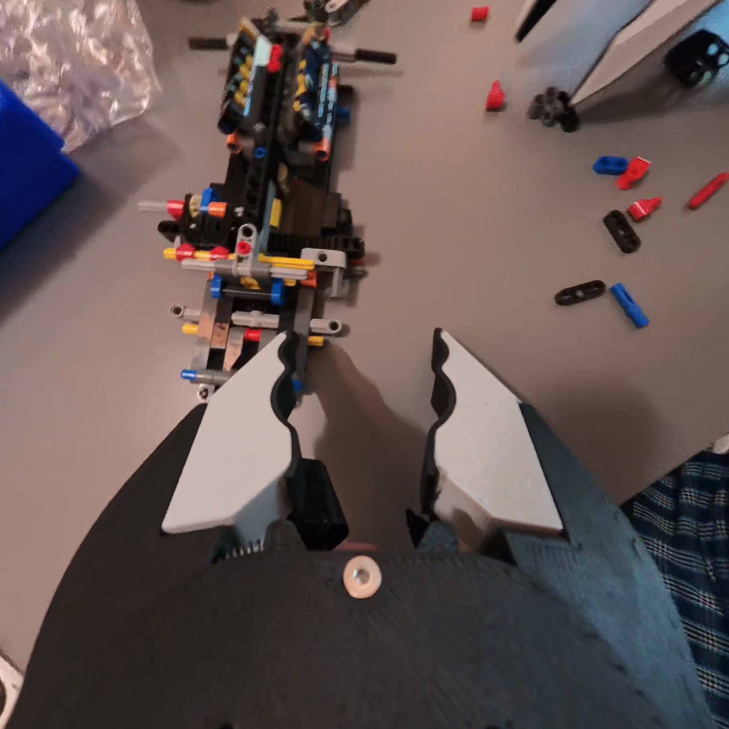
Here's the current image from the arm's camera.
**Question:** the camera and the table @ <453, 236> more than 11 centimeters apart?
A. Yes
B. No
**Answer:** A.

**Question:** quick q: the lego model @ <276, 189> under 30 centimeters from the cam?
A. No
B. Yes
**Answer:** B.

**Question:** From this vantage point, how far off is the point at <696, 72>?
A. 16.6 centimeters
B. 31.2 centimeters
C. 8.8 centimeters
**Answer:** A.

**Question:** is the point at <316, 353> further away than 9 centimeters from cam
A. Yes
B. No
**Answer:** A.

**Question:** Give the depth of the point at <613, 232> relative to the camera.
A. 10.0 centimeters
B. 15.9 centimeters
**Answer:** B.

